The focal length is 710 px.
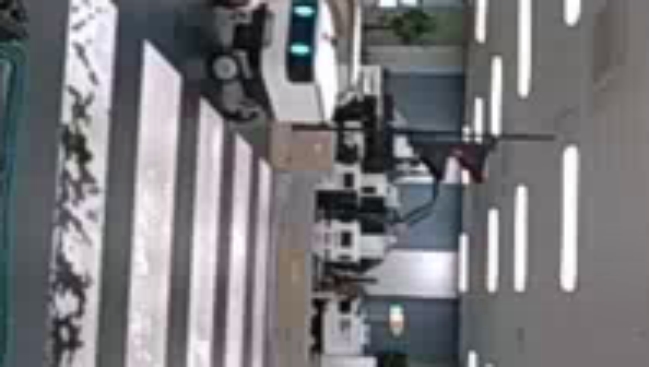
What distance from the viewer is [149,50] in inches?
129.15

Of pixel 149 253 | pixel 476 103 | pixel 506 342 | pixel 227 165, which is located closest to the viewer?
pixel 149 253

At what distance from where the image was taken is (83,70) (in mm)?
2601

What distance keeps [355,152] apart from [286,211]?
2.523m

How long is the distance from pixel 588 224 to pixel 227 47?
10.582 feet

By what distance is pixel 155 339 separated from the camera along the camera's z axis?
3390 mm

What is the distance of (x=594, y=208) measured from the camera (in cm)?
564.4

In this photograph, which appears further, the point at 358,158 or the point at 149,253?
the point at 358,158

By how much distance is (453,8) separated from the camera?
1500.6cm

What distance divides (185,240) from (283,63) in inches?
48.20

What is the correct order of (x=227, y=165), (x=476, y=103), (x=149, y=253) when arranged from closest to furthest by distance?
(x=149, y=253) < (x=227, y=165) < (x=476, y=103)

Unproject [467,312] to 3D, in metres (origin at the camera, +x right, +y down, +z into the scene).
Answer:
(2.654, 2.441, 13.277)

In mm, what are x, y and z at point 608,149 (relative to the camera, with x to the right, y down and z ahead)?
(2100, -245, 5415)

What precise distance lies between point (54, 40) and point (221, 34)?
7.443 feet

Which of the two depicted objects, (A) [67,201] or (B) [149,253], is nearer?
(A) [67,201]

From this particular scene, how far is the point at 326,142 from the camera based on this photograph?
23.411 feet

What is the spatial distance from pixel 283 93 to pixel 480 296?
8.169 meters

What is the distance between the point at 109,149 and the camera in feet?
9.348

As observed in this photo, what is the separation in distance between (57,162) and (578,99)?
498.6 cm

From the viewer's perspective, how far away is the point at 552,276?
22.680 ft

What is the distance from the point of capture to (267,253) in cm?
639.3

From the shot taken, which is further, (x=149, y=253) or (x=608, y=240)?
(x=608, y=240)

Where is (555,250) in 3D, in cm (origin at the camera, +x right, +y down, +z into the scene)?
(220.3, 65.5, 687.2)
